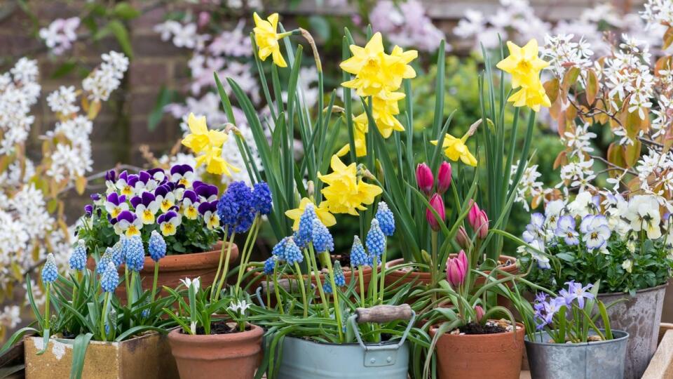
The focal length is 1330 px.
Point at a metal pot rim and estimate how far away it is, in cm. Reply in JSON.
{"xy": [580, 344], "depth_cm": 161.7}
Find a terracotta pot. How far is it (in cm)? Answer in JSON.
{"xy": [176, 269], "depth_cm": 177.5}
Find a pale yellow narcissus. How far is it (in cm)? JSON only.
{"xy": [346, 189], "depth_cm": 164.9}
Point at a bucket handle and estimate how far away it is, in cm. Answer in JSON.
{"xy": [383, 317], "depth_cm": 155.5}
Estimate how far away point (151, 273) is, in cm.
177.1
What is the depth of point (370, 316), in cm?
154.9
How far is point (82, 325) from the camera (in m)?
1.619
